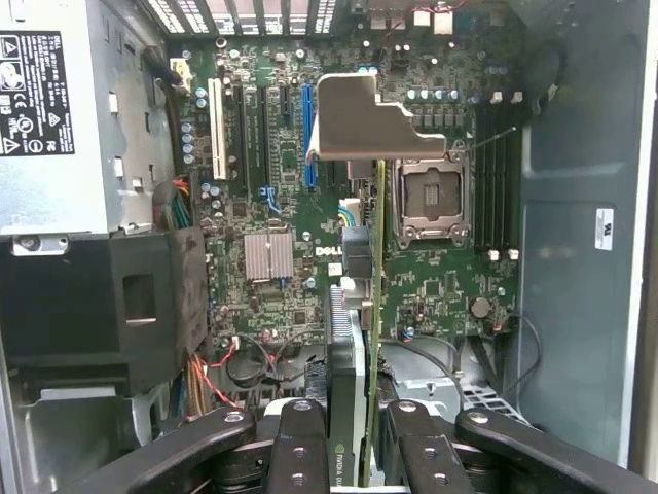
How much is the width of the small silver heatsink seen at (267, 254)? A rough figure will do. Answer: Approximately 0.04 metres
For the small silver heatsink seen at (267, 254) and the label seen at (50, 125), which is farther from the camera? Answer: The small silver heatsink
The small silver heatsink seen at (267, 254) is how far from the processor socket seen at (432, 196)? A rough figure will do. Answer: Approximately 0.17 metres
Distance of the case seen at (278, 174) relative to the label seen at (50, 125)? A rough figure will do. Answer: Approximately 0.19 metres
